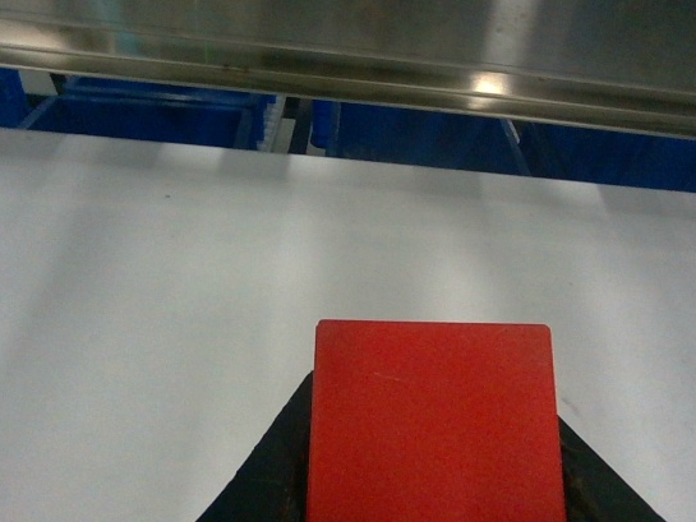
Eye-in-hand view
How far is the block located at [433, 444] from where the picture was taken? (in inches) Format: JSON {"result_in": 2.8}
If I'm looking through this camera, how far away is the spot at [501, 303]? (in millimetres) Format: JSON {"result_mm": 360}
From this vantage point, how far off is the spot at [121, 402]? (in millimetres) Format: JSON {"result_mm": 293}
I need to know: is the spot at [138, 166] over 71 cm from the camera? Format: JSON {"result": false}
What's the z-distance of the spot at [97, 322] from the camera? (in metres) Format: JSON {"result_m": 0.327}
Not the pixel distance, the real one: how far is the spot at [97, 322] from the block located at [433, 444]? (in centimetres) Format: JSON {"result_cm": 30.7}
